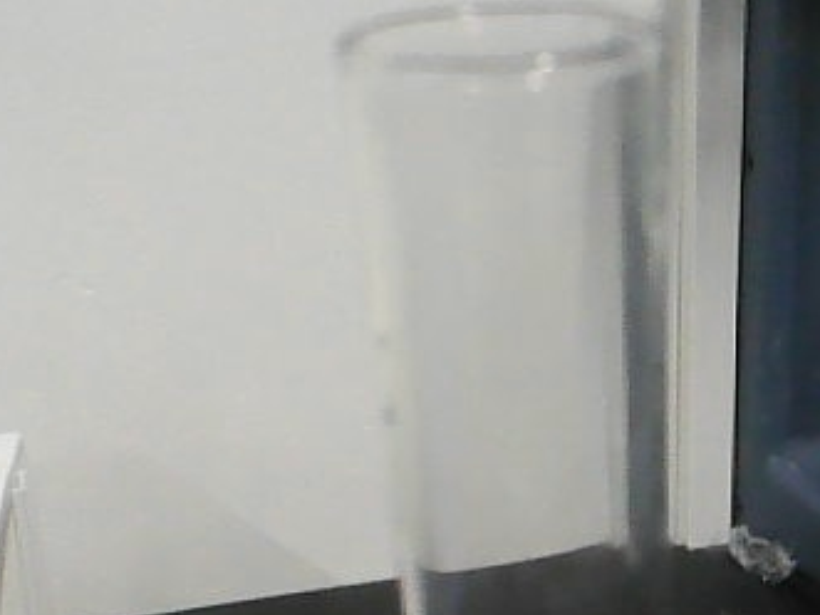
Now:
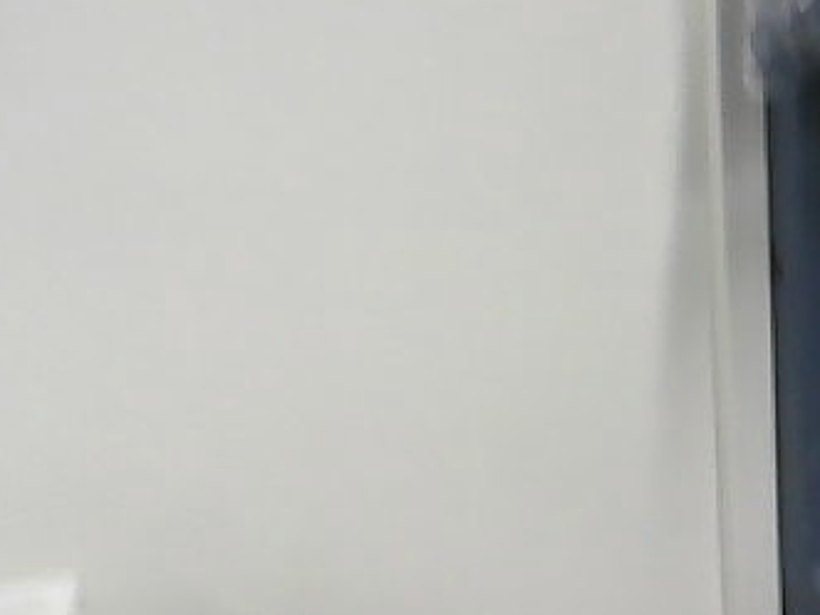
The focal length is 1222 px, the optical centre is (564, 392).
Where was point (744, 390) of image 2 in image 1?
[707, 282]
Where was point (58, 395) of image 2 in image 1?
[2, 249]
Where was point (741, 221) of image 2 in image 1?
[715, 108]
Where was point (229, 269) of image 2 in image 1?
[183, 126]
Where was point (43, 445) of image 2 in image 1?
out of view
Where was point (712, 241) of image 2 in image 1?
[683, 127]
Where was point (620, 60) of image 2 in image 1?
out of view
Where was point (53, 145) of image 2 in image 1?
out of view
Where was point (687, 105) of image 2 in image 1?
out of view
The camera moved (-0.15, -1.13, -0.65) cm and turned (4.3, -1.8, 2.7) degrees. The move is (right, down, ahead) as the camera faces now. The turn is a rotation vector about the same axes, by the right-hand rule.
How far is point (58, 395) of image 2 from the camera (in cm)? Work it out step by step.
Match in image 1: (2, 249)
Lens distortion: small
Corrected for the turn = (2, 249) rotated by (-4.3, 1.8, -2.7) degrees = (47, 368)
Shift in y = 368 − 395 = -27 px
Pixels from centre = 368 − 392 = -24 px
Depth = (focal length × move down − pixels from centre × move ahead) / shift = (1222 × (-1.13) − (-24) × (-0.65)) / (-27) = (-1380.86 − 15.6) / (-27) = -1396.46 / (-27) = 51.7 cm
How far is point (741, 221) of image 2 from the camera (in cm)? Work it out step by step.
Match in image 1: (715, 108)
Lens distortion: small
Corrected for the turn = (715, 108) rotated by (-4.3, 1.8, -2.7) degrees = (740, 195)
Shift in y = 195 − 221 = -26 px
Pixels from centre = 195 − 392 = -197 px
Depth = (focal length × move down − pixels from centre × move ahead) / shift = (1222 × (-1.13) − (-197) × (-0.65)) / (-26) = (-1380.86 − 128.05) / (-26) = -1508.91 / (-26) = 58.0 cm
